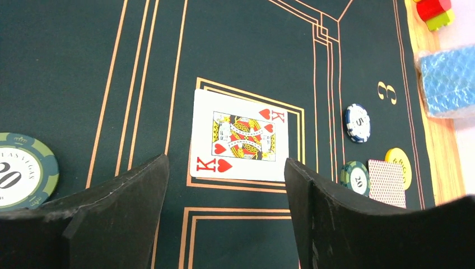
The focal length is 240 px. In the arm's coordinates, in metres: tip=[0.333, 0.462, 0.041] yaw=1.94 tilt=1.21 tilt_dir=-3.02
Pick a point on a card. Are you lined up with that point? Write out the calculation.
Card: at (240, 133)
Spot straight below the gripper: (209, 165)
Gap right in the image ≈ 0.025 m
Gap up in the image ≈ 0.027 m
Image right, in the arm's axes = (cos(yaw), sin(yaw)) = (cos(1.94), sin(1.94)) = (-0.361, 0.933)
Image up, in the arm's axes = (-sin(yaw), cos(yaw)) = (-0.933, -0.361)
Move = gap right × image right + gap up × image up = 0.025 × (-0.361, 0.933) + 0.027 × (-0.933, -0.361) = (-0.034, 0.014) m
Goal = tip + move = (0.333, 0.462) + (-0.034, 0.014) = (0.299, 0.476) m
Distance to move = √((-0.034)² + 0.014²) = 0.037 m
Lined up (within 0.02 m)? 0.037 ≥ 0.02, so no
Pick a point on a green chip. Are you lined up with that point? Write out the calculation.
Green chip: at (28, 163)
Spot straight below the gripper: (209, 165)
Gap right in the image ≈ -0.097 m
Gap up in the image ≈ -0.006 m
Image right, in the arm's axes = (cos(yaw), sin(yaw)) = (cos(1.94), sin(1.94)) = (-0.361, 0.933)
Image up, in the arm's axes = (-sin(yaw), cos(yaw)) = (-0.933, -0.361)
Move = gap right × image right + gap up × image up = -0.097 × (-0.361, 0.933) + (-0.006) × (-0.933, -0.361) = (0.041, -0.088) m
Goal = tip + move = (0.333, 0.462) + (0.041, -0.088) = (0.374, 0.374) m
Distance to move = √(0.041² + (-0.088)²) = 0.097 m
Lined up (within 0.02 m)? 0.097 ≥ 0.02, so no
